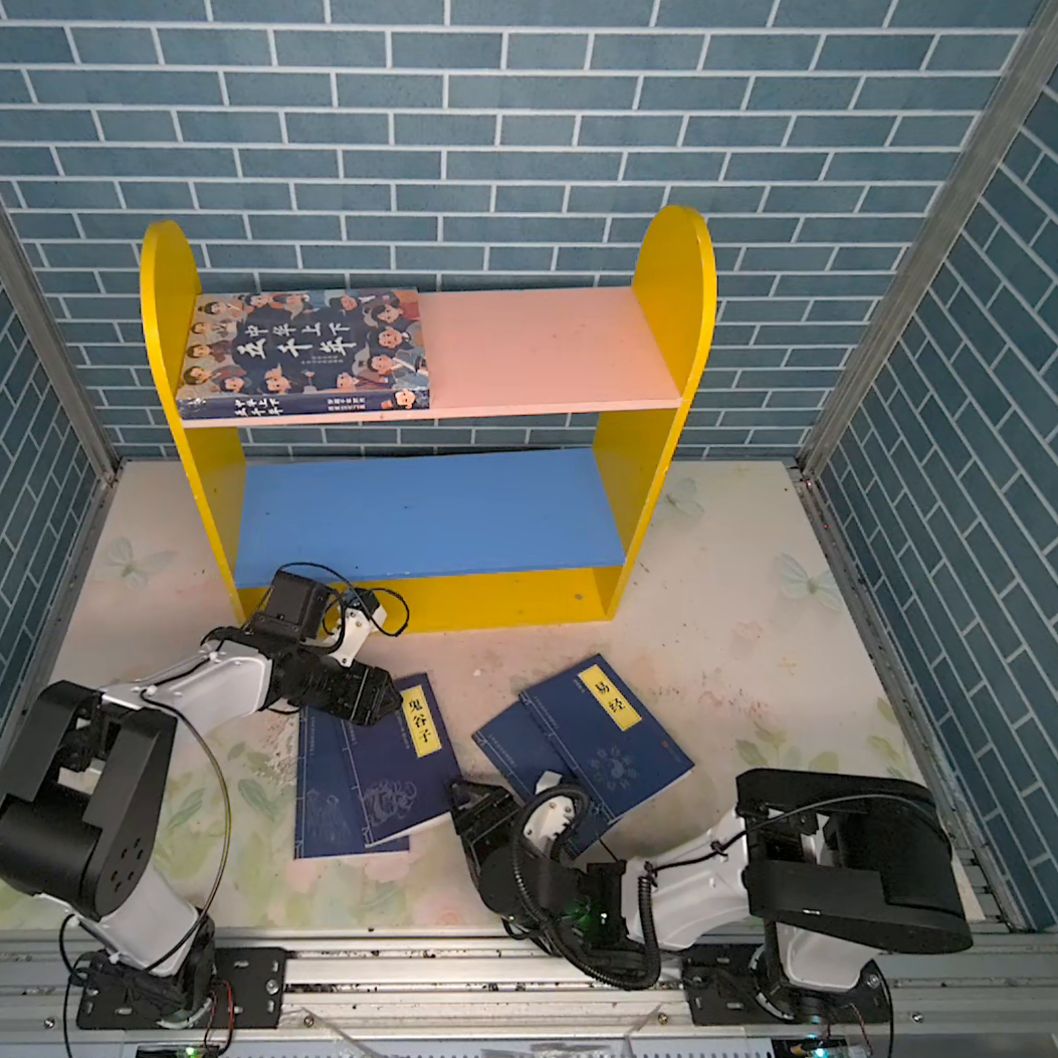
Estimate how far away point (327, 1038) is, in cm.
73.0
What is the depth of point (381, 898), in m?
0.812
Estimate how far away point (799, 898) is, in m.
0.484
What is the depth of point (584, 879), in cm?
66.2
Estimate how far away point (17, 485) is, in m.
1.029
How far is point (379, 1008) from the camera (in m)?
0.742
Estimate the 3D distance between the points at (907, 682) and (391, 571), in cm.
74.6
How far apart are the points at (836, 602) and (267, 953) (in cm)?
88.0
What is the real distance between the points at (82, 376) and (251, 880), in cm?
77.9
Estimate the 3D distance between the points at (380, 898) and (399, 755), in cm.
15.8
